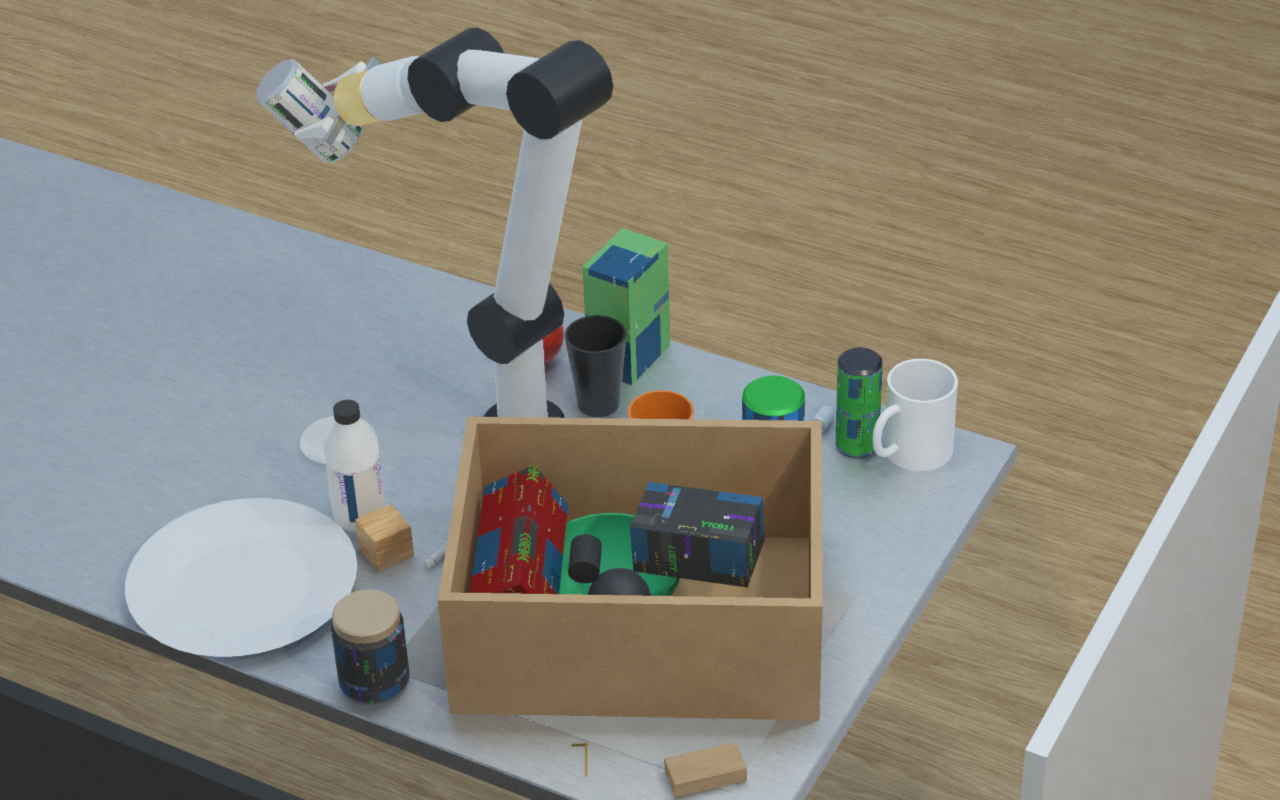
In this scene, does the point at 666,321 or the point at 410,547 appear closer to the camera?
the point at 410,547

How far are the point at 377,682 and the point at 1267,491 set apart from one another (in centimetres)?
193.0

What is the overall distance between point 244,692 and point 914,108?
1.952m

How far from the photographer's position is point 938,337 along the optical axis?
4510 mm

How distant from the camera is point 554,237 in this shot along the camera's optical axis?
2.876m

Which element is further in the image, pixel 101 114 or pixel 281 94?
pixel 101 114

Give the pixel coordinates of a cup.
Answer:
(596, 363)

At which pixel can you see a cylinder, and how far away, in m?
(585,558), 2.746 m

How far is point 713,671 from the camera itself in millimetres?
2709

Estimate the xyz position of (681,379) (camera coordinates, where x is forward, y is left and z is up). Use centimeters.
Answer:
(320.9, -5.2, 2.6)

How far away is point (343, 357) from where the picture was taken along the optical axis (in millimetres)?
3261

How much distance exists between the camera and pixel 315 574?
2.939 m

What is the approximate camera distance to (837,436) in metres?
3.079

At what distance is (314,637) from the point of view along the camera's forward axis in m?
2.868

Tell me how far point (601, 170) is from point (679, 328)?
1.723ft

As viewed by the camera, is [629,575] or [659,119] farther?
[659,119]

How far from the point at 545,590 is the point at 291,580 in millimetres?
339

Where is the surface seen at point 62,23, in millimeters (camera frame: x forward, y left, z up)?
(5426, 1225, 799)

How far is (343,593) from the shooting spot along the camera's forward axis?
2.894m
